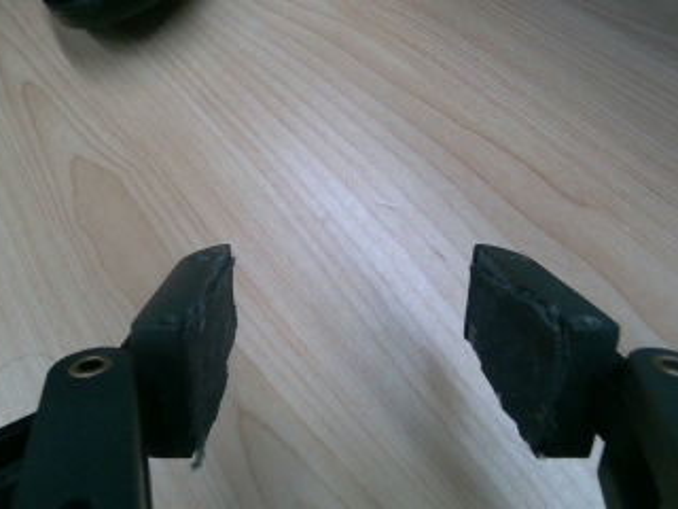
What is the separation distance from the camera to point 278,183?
171 millimetres

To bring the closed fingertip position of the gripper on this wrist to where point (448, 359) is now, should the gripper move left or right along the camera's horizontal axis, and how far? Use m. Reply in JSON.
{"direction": "right", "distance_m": 0.030}

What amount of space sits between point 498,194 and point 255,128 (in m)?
0.10

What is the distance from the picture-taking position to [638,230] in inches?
5.93

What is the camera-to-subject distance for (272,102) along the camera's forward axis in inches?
7.37

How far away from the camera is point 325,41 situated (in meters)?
0.20

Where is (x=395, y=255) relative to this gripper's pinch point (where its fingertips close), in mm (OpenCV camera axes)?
(16, -6, 42)

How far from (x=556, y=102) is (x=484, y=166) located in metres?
0.04

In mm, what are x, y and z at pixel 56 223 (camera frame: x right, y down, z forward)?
(-110, -12, 173)

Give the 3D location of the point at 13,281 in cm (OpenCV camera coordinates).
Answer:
(-12.1, 1.0, 16.5)

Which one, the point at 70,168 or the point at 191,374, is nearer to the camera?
the point at 191,374

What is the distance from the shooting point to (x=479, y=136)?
0.17 m

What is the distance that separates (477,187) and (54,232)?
0.16 meters

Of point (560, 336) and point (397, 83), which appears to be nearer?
point (560, 336)

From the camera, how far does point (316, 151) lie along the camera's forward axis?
175 millimetres

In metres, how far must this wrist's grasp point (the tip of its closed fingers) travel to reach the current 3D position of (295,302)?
0.04

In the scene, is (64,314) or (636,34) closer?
(64,314)

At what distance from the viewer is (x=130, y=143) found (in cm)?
18.6

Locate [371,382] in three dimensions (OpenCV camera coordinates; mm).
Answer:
(10, 38, 139)

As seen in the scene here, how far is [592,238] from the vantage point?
15.1cm

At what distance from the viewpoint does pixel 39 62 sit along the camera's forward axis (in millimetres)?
212

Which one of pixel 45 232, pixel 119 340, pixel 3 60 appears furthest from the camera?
pixel 3 60

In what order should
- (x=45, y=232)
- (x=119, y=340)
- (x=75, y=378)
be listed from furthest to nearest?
(x=45, y=232)
(x=119, y=340)
(x=75, y=378)

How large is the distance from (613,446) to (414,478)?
0.07 meters

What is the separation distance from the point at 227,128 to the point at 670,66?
0.553ft

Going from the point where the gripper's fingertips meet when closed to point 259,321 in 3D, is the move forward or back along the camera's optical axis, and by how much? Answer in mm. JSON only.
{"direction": "forward", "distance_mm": 37}

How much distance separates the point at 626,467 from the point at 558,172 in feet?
0.38
